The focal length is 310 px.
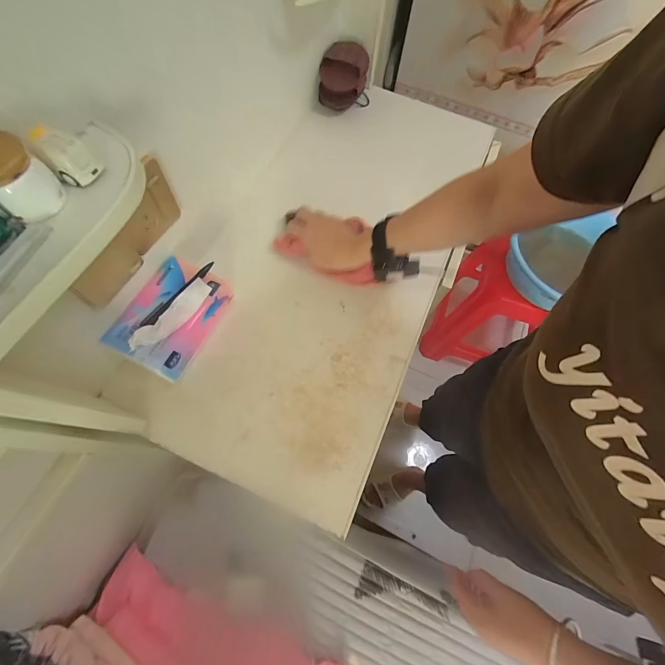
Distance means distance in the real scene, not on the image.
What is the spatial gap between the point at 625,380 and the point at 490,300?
0.874 m

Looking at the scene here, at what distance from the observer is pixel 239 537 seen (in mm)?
531

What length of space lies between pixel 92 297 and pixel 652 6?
1163mm

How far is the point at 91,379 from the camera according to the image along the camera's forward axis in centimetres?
41.1

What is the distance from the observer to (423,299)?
0.540 metres

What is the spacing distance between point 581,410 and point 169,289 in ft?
1.522

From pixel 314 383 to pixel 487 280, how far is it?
694 mm

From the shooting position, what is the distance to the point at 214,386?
0.440m

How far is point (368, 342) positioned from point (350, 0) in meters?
0.567

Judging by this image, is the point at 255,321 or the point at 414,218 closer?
the point at 414,218

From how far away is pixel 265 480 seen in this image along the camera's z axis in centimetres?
41.2

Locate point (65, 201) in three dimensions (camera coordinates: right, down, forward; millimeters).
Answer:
(-213, -104, 251)

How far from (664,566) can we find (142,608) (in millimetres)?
661

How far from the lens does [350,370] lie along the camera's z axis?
0.485 metres

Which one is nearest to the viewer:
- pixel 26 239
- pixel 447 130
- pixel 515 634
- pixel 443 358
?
pixel 26 239

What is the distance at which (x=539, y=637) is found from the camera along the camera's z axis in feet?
1.031

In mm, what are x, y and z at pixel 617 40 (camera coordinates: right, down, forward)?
(641, -658, 709)

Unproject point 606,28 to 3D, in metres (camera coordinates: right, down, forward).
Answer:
(0.607, -0.674, 0.699)

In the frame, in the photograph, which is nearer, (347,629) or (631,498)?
(631,498)

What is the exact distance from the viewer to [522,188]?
0.912 ft

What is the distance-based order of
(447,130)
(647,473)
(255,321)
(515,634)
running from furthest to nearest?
(447,130) > (255,321) > (515,634) > (647,473)

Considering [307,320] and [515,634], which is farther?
[307,320]

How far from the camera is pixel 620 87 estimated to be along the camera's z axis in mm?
172
